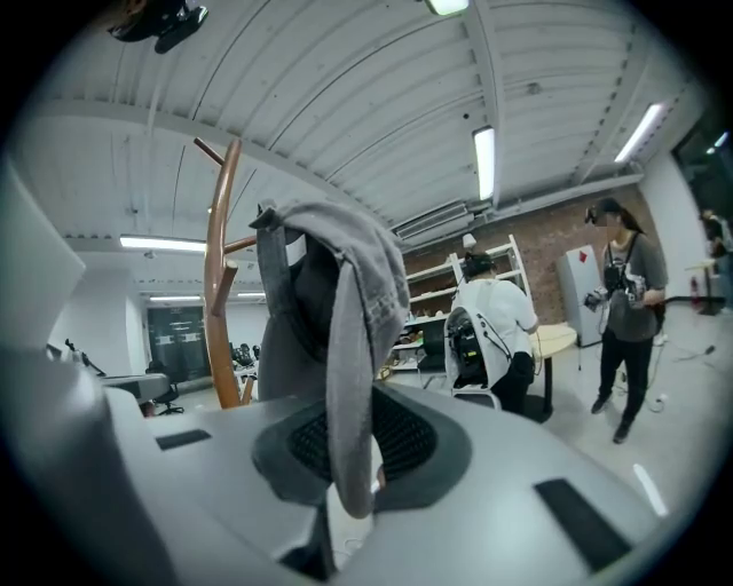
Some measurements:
Of the two, the spot at (297, 195) and the spot at (347, 161), which one is farther back?
=> The spot at (297, 195), it's more distant.
So how far away from us is the spot at (245, 187) in this picture? Report lengths in meters.
=> 1.45 m, roughly.
Say whether the spot at (247, 367) sits closer to the lens than the spot at (243, 324) does. Reply YES or NO.
=> YES
Depth to the spot at (360, 196), please. Report lengths in meters.
=> The spot at (360, 196) sits about 2.13 m away.
